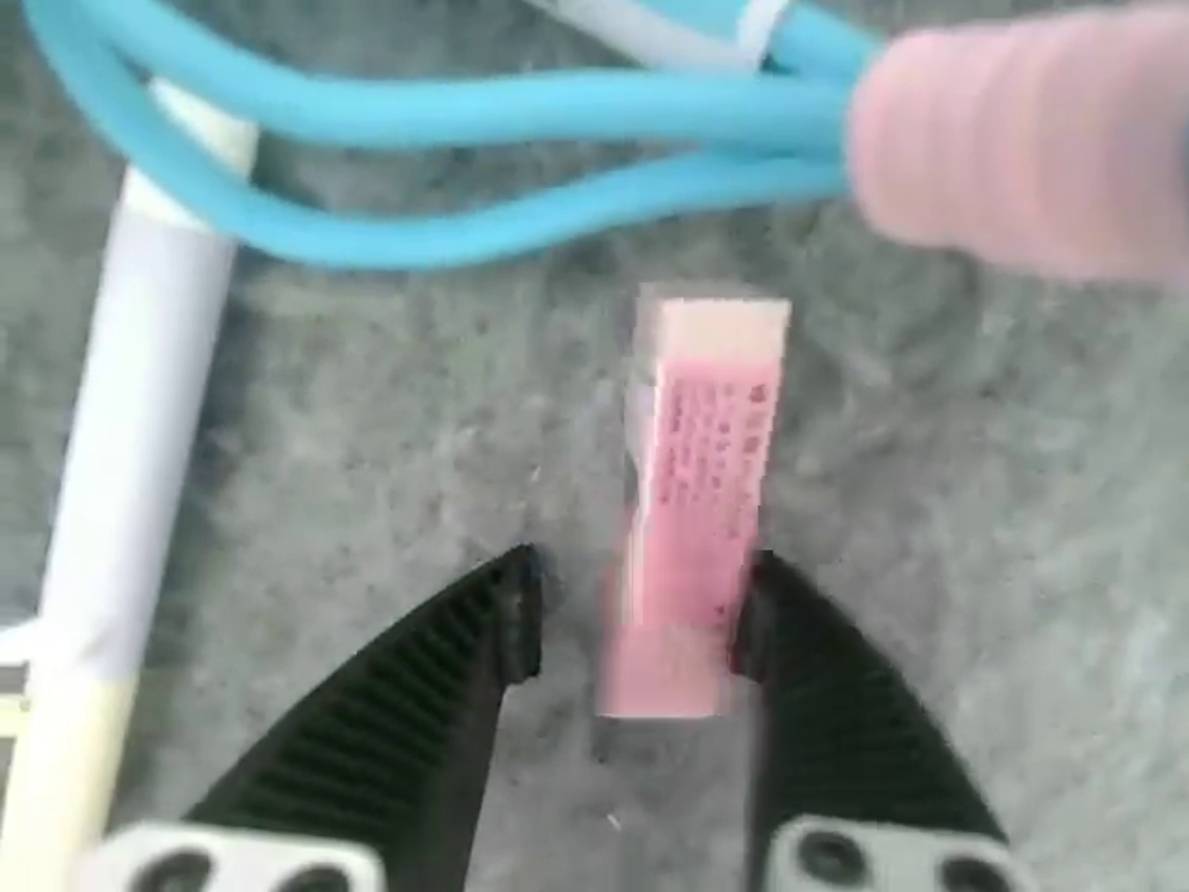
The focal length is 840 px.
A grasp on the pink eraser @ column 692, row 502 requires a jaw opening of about 1.7 cm.
